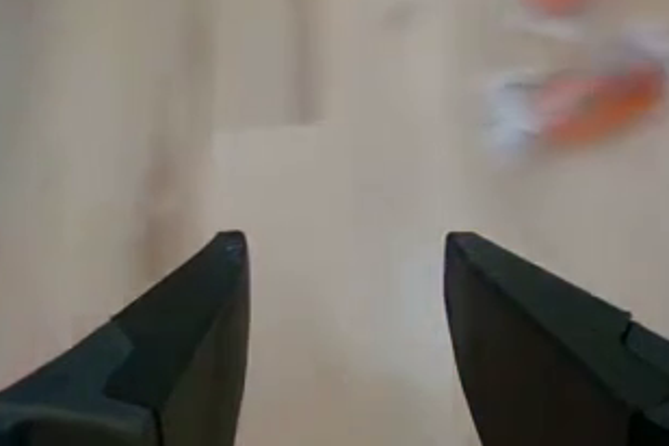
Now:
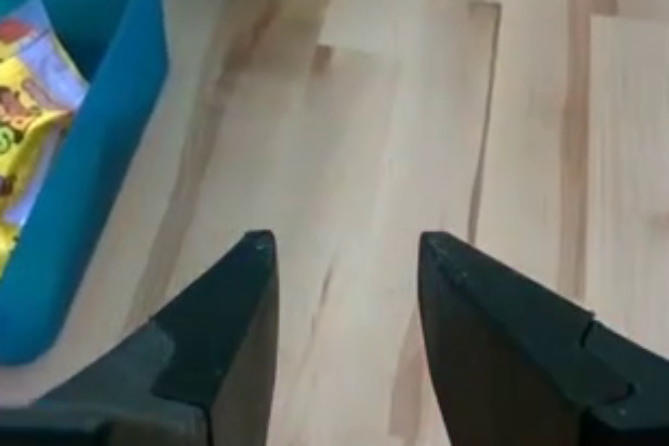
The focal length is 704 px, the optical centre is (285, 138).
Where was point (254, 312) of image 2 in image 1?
on the gripper
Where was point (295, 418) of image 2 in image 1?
[43, 317]
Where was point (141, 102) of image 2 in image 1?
out of view
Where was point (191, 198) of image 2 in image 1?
out of view
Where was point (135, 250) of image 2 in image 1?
out of view
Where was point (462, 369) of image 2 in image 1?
on the gripper
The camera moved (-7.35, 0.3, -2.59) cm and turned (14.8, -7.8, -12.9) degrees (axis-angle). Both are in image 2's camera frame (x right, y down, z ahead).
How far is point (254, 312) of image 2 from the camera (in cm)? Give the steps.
In image 1: it moves with the camera, so can't triangulate
Estimated depth ≈ 7.7 cm
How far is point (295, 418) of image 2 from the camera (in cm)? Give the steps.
In image 1: (43, 317)
Lens distortion: small
Corrected for the turn = (43, 317) rotated by (-14.8, 7.8, 12.9) degrees = (72, 461)
Shift in x = 72 - 295 = -223 px
Pixels from centre = 72 - 285 = -213 px
Depth = (focal length * move right - pixels from centre * move ahead) / shift = (704 * (-7.35) - (-213) * (-2.59)) / (-223) = (-5174.4 - 551.67) / (-223) = -5726.07 / (-223) = 25.7 cm
